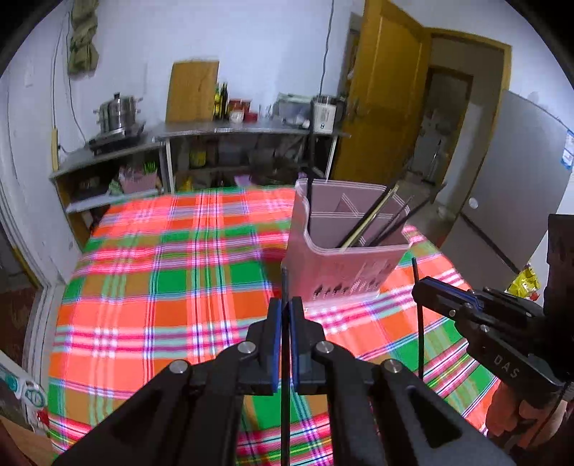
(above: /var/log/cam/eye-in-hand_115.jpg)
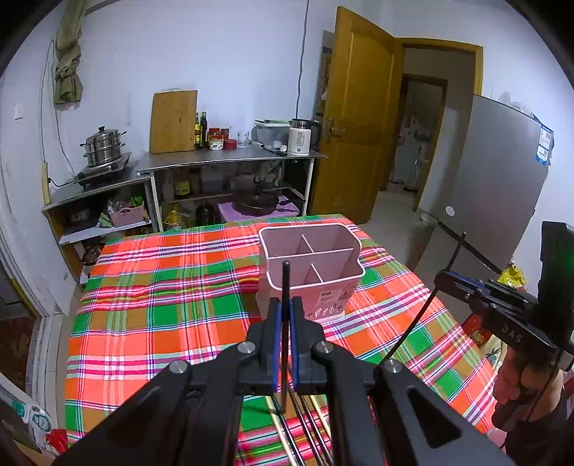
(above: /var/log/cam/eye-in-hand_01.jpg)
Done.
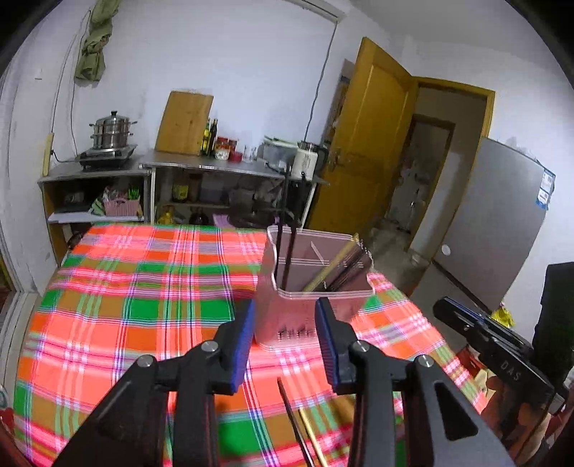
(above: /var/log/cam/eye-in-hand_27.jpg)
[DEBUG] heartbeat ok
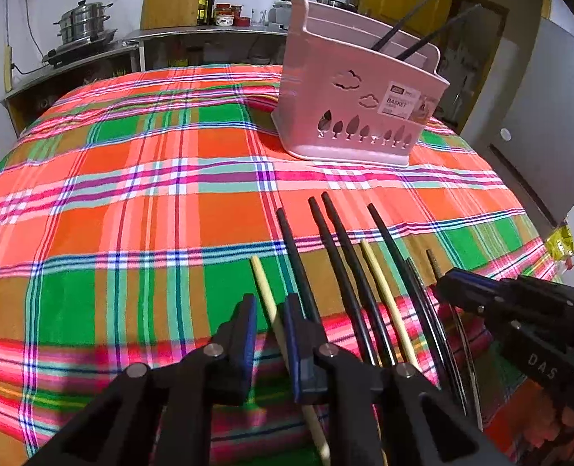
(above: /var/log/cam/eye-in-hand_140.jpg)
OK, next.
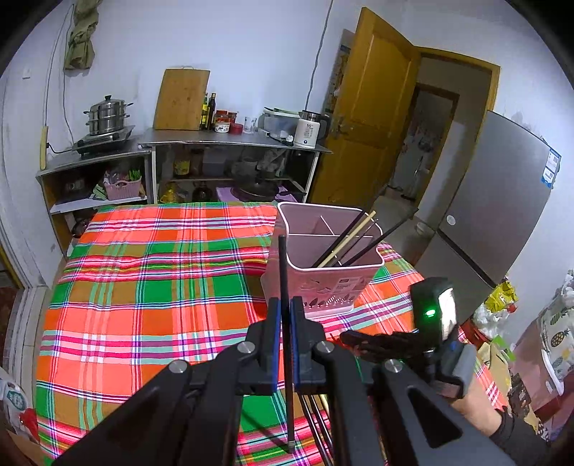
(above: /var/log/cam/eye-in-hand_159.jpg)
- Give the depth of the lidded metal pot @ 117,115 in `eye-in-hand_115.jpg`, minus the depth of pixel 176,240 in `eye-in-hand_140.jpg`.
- 0.62 meters
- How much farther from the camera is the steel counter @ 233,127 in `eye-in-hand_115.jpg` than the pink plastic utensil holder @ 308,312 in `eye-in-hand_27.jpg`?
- 0.79 meters
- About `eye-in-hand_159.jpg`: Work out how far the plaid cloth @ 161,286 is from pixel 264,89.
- 1.57 meters
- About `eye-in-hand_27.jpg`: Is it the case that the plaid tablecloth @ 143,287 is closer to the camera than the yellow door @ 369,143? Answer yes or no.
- yes
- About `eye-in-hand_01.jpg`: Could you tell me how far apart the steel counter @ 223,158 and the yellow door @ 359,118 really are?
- 1.09 meters
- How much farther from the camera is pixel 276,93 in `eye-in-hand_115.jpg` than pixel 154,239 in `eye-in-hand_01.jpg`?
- 0.80 meters
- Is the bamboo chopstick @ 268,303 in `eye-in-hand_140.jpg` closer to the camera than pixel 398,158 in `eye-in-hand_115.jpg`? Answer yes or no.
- yes
